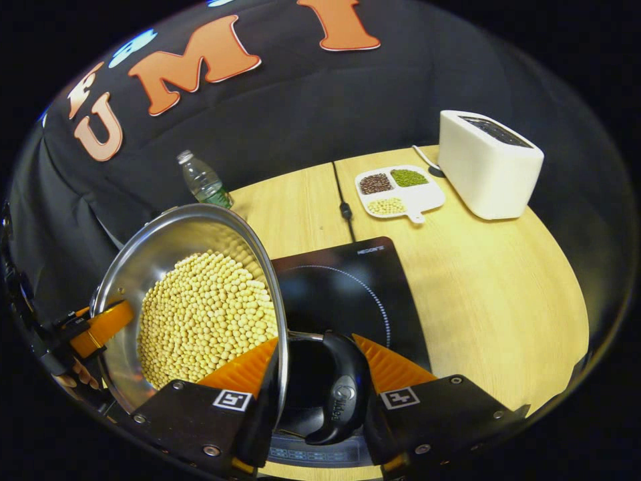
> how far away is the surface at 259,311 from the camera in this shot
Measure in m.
0.156 m
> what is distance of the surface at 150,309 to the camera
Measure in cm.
18.8 cm
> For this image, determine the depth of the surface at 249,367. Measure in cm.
8.4 cm
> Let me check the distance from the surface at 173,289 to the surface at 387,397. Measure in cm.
23.0 cm
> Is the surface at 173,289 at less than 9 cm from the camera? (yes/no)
no
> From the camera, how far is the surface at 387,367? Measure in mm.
84 mm
